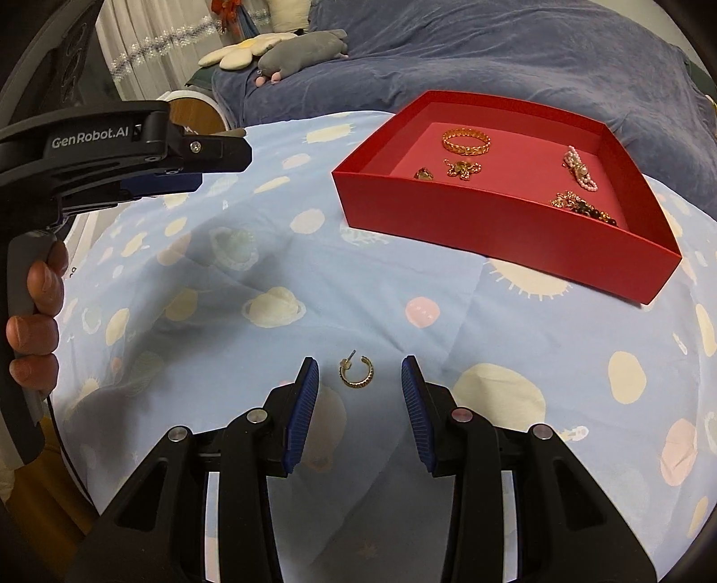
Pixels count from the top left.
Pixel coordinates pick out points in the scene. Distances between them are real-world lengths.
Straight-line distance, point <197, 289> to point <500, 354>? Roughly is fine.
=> Approximately 221 millimeters.
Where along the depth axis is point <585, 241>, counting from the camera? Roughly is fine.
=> About 114 millimeters.
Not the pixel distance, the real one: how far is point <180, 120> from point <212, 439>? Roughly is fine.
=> Around 1218 millimeters, point to point.
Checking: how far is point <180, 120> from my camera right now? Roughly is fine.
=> Around 777 millimeters.
